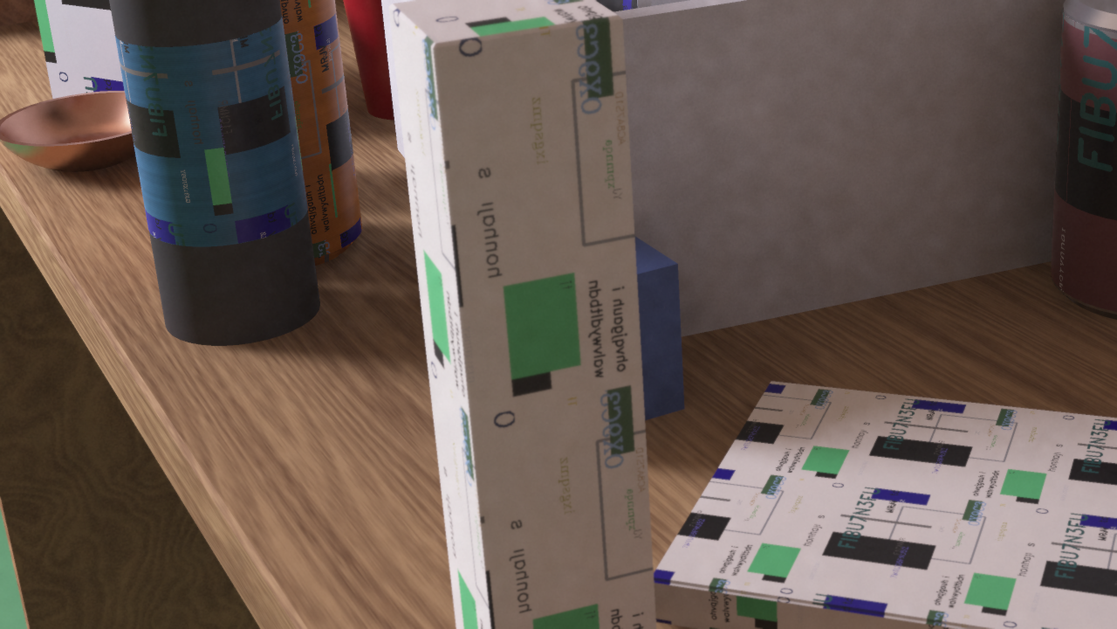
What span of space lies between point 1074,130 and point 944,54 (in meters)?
0.053

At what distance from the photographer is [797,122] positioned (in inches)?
25.16

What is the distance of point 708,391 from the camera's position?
0.615 m

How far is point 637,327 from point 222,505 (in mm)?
205

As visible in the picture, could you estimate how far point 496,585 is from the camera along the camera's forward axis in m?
0.429

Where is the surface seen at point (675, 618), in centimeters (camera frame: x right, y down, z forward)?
(3.2, 8.2, 48.8)

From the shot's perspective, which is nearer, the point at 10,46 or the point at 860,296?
the point at 860,296

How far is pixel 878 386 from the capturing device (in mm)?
610

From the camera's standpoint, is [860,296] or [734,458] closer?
[734,458]

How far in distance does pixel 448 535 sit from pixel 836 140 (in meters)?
0.254

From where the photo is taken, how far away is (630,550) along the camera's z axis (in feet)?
1.434

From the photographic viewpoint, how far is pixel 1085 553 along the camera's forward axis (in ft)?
1.584

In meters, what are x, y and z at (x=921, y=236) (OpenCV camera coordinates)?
(0.135, -0.029, 0.673)

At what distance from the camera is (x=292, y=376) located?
64.8 centimetres

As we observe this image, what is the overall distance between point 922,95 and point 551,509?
29.0 cm

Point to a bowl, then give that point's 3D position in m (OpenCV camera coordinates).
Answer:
(71,127), at (-0.246, -0.094, 0.914)

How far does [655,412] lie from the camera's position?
0.600 m

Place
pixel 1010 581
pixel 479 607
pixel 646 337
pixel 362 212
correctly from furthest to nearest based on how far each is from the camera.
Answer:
pixel 362 212
pixel 646 337
pixel 1010 581
pixel 479 607
